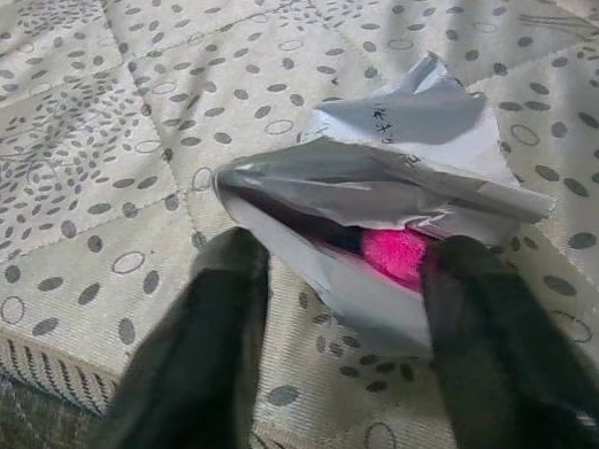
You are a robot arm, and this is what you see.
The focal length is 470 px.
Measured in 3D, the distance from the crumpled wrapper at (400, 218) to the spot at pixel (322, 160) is 2.6 cm.
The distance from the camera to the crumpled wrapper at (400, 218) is 11.9 cm.
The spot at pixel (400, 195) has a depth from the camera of 11.6 cm.
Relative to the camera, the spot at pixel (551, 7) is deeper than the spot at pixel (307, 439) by 10.7 cm.
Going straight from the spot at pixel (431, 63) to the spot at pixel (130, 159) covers 12.3 cm.
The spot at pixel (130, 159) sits 19.2 cm from the camera.
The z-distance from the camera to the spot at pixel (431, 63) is 14.1 cm.
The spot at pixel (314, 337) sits 12.7 cm from the camera.
